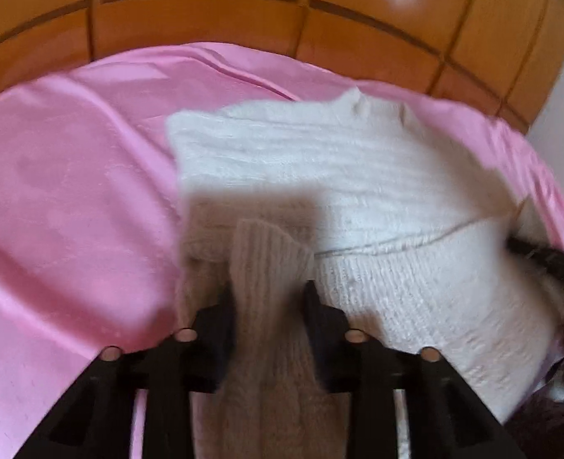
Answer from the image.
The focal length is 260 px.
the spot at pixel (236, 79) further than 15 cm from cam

yes

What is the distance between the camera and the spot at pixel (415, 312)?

The spot at pixel (415, 312) sits about 14 cm away.

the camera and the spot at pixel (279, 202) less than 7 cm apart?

no

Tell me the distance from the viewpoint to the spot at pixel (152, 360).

Estimated at 6 cm.

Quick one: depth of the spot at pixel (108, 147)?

It's 18 cm away.

